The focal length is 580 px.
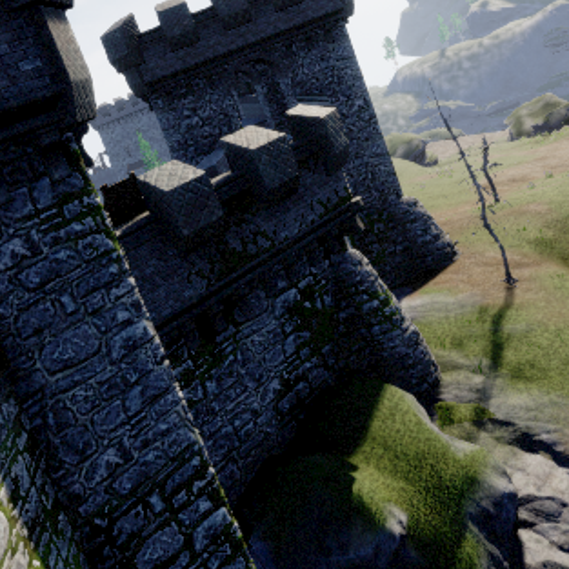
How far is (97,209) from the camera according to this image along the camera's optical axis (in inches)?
360

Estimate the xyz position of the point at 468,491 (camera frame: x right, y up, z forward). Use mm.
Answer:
(4276, -4763, 15799)

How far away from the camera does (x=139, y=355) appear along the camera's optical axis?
387 inches

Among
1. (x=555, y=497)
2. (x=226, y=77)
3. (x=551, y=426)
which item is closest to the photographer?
(x=555, y=497)

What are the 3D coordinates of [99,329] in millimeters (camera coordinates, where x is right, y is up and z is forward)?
(-3003, -687, 9345)

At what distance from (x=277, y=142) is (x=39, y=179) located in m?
9.01

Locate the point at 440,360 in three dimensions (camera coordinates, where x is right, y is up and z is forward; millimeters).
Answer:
(5268, -2413, 21784)

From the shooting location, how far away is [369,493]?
623 inches

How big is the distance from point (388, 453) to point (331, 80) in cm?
1695

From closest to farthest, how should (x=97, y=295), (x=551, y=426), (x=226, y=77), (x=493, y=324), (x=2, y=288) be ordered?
(x=2, y=288), (x=97, y=295), (x=551, y=426), (x=493, y=324), (x=226, y=77)

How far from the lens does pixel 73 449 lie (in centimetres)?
926

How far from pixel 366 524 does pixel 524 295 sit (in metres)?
12.4

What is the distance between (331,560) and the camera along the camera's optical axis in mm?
15474

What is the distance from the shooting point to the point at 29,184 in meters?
8.40

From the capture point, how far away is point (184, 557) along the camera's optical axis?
10690 mm

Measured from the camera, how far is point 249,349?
700 inches

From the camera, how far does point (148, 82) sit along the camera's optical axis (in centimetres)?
2451

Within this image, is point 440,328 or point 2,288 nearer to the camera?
point 2,288

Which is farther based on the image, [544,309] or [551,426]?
[544,309]

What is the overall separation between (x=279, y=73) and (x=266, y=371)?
15.7m

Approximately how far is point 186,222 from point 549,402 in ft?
39.2

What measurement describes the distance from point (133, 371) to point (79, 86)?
15.5ft

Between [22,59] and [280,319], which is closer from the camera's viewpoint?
[22,59]
